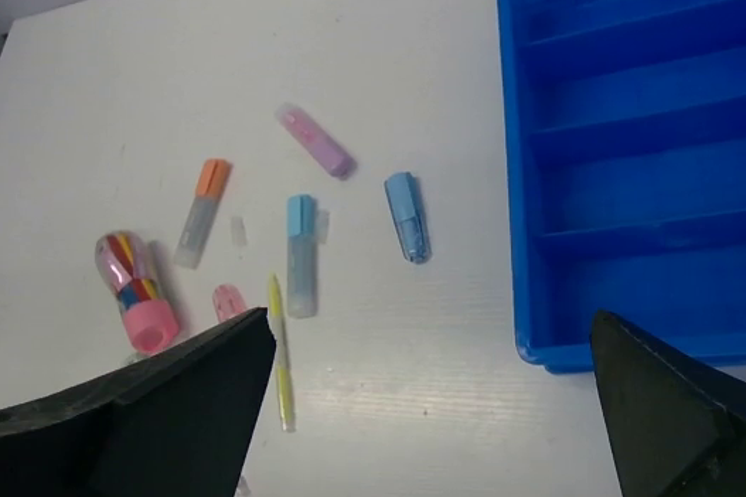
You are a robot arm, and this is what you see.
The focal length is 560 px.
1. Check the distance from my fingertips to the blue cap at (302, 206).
396 millimetres
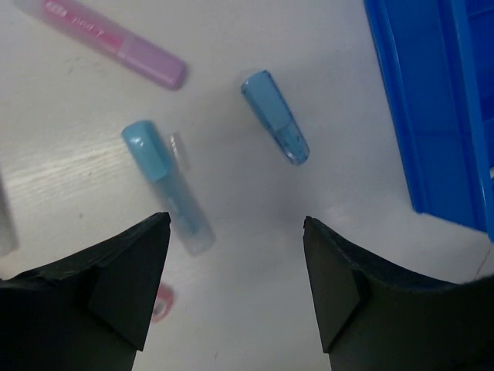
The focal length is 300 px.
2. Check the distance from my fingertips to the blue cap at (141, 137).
119 millimetres
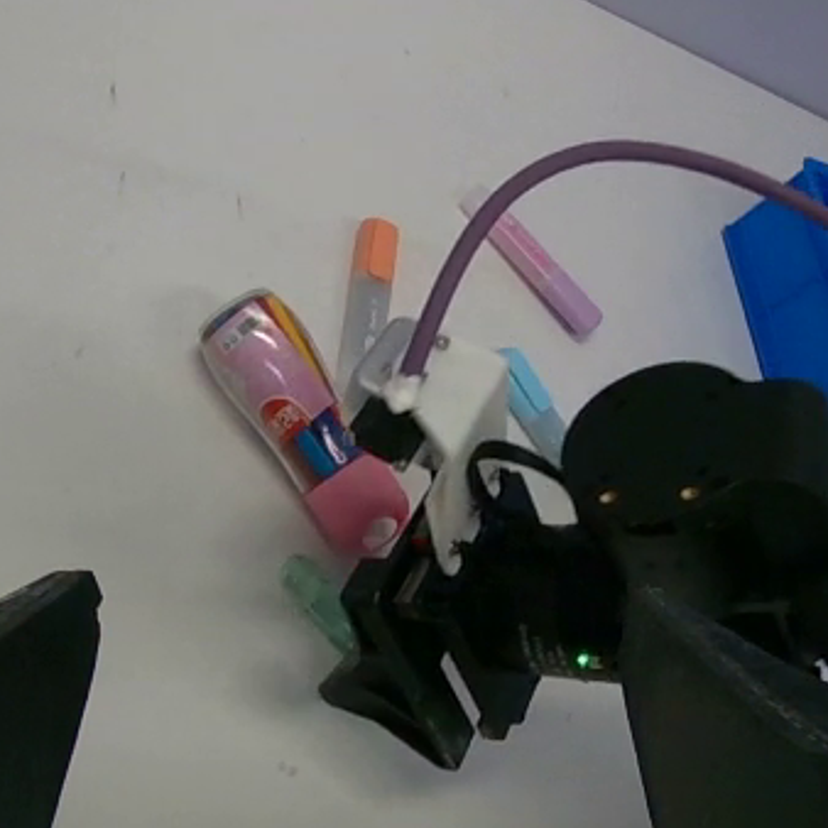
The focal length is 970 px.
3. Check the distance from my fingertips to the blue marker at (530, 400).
430 millimetres
